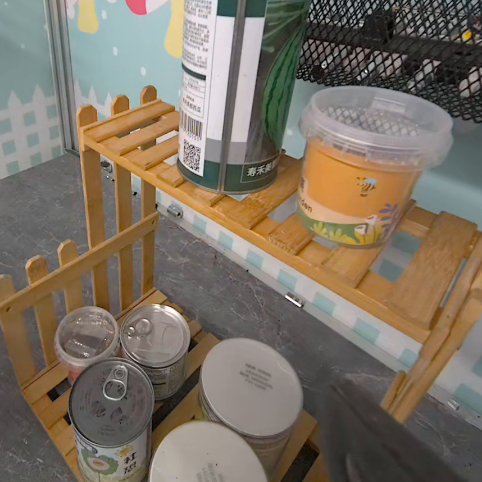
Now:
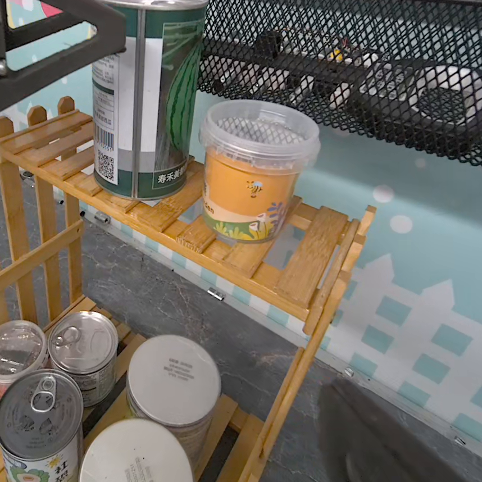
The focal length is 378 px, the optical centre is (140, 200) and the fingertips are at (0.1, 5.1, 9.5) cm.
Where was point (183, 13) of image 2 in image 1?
out of view
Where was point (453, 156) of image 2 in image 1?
out of view
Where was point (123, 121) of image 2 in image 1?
[213, 108]
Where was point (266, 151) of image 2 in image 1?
[384, 143]
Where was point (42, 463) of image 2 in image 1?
[113, 451]
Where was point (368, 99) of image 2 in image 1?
out of view
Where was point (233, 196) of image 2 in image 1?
[339, 193]
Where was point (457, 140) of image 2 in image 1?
out of view
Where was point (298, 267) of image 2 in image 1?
[414, 280]
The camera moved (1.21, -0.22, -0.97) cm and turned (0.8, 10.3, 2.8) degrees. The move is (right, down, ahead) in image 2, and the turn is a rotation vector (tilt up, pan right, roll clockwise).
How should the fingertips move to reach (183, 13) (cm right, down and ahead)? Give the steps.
Match in image 1: out of view, so can't triangulate
Depth: about 21.7 cm
Right of the camera: about 2.4 cm
Down from the camera: about -10.0 cm
Offset = (right, down, depth) - fingertips = (2.4, -10.0, 21.7) - (0.1, 5.1, 9.5) = (2.3, -15.1, 12.2) cm
If I closed now, would that point be between the fingertips? no
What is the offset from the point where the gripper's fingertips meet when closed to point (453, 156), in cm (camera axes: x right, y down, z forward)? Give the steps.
Match in image 1: out of view, so can't triangulate
Depth: about 23.5 cm
Right of the camera: about 19.5 cm
Down from the camera: about -2.5 cm
Offset = (right, down, depth) - fingertips = (19.5, -2.5, 23.5) - (0.1, 5.1, 9.5) = (19.4, -7.6, 14.0) cm
If I closed now, would that point be between the fingertips? no
